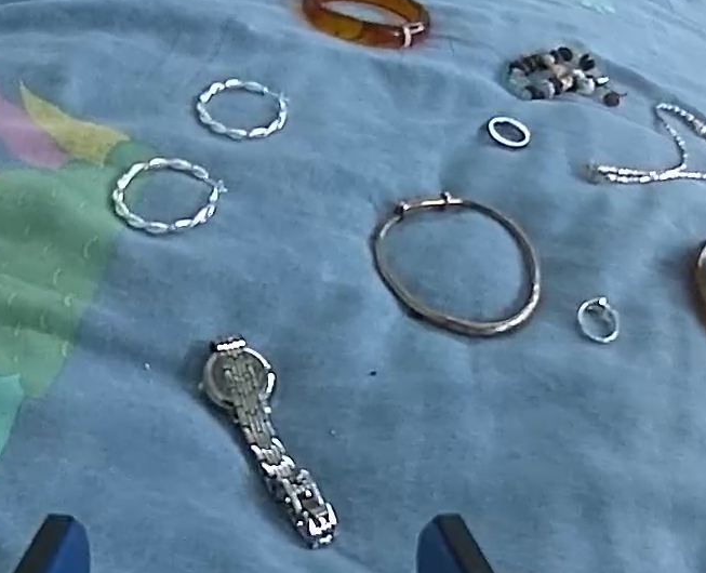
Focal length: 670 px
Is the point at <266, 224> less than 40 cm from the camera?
yep
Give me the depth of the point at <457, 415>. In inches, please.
The point at <457, 415> sits about 8.4 in away.
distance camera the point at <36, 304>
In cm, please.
About 20.2 cm from the camera.
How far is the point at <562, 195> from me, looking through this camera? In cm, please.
Its depth is about 30.0 cm.
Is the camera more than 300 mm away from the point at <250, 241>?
nope
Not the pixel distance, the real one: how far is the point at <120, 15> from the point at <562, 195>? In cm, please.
Around 23.8 cm, point to point.
